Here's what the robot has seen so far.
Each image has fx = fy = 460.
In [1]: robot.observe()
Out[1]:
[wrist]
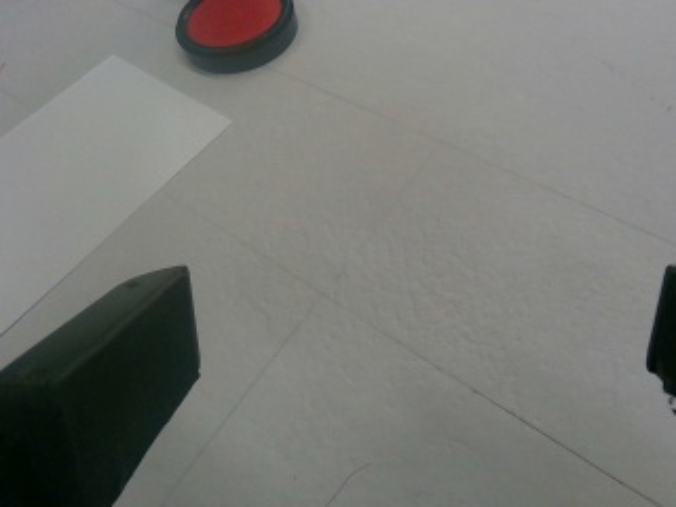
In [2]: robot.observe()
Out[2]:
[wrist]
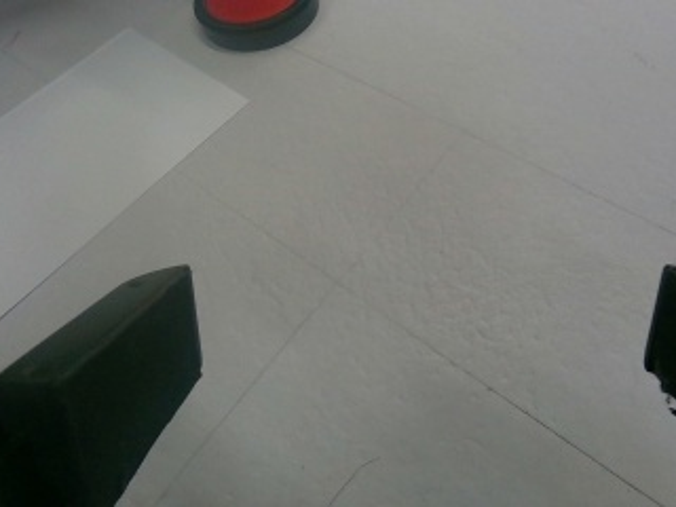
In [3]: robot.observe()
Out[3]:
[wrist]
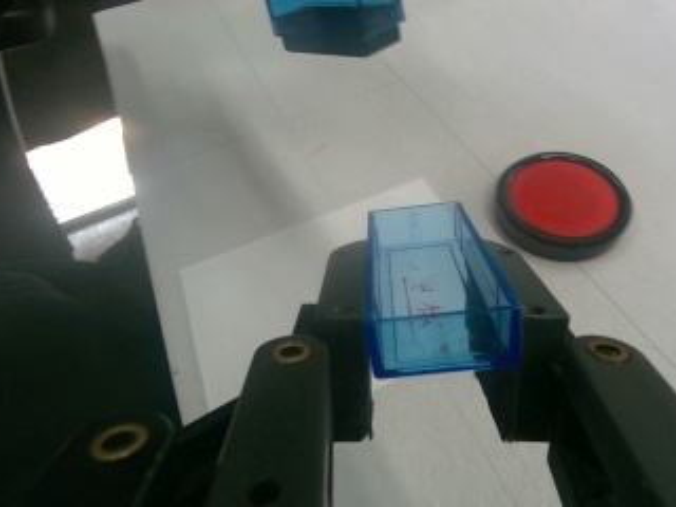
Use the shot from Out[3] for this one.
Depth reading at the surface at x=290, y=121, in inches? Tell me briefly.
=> About 12.6 inches from the camera.
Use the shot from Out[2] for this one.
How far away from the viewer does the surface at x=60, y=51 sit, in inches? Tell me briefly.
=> 10.9 inches from the camera.
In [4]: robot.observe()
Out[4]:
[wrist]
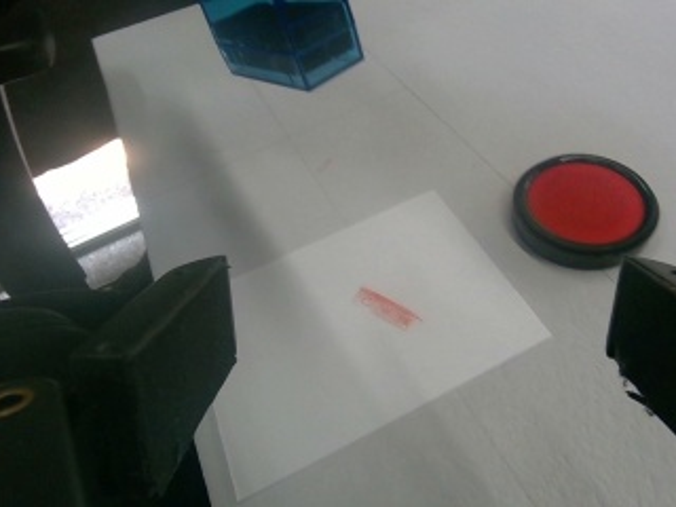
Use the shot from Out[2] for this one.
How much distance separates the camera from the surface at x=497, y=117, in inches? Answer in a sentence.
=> It's roughly 8.1 inches from the lens.
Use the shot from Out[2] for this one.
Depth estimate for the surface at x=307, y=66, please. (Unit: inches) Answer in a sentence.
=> The depth is 9.5 inches.
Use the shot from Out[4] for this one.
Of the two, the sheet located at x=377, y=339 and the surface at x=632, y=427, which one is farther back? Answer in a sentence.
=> The sheet located at x=377, y=339 is further away.
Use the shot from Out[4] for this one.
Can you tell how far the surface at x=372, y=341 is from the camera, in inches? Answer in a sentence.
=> The surface at x=372, y=341 sits about 8.3 inches away.
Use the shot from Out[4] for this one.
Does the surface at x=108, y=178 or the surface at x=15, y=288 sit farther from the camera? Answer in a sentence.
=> I'd go with the surface at x=108, y=178.
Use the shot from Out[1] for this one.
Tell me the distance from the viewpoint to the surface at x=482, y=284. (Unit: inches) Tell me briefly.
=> Somewhere near 6.9 inches.
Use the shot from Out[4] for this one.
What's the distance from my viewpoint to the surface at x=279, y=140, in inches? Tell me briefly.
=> Roughly 12.3 inches.
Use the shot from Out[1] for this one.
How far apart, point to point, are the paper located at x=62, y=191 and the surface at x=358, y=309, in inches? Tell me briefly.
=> Around 6.5 inches.
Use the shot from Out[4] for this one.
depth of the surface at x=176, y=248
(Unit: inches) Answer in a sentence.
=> The camera is 10.7 inches from the surface at x=176, y=248.
